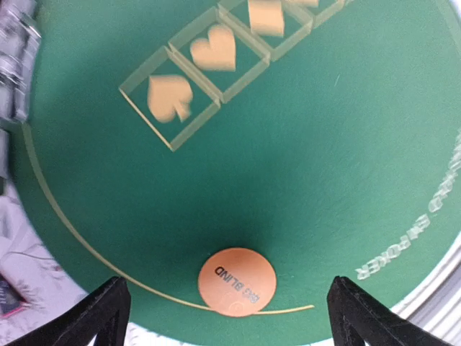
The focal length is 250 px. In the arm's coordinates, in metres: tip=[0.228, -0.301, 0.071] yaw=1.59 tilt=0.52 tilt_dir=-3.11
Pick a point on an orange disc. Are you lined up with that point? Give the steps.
Orange disc: pixel (238, 280)
Spot straight below the gripper: (230, 260)
Error right in the picture ≈ 0.005 m
Error up in the picture ≈ -0.014 m
Picture right, in the arm's axes = (cos(yaw), sin(yaw)) = (cos(1.59), sin(1.59)) = (-0.019, 1.000)
Picture up, in the arm's axes = (-sin(yaw), cos(yaw)) = (-1.000, -0.019)
Move = error right × picture right + error up × picture up = 0.005 × (-0.019, 1.000) + (-0.014) × (-1.000, -0.019) = (0.014, 0.005) m
Target = tip + move = (0.228, -0.301) + (0.014, 0.005) = (0.242, -0.296) m
Length of the move = √(0.014² + 0.005²) = 0.015 m
Lined up (within 0.02 m)? 0.015 < 0.02, so yes
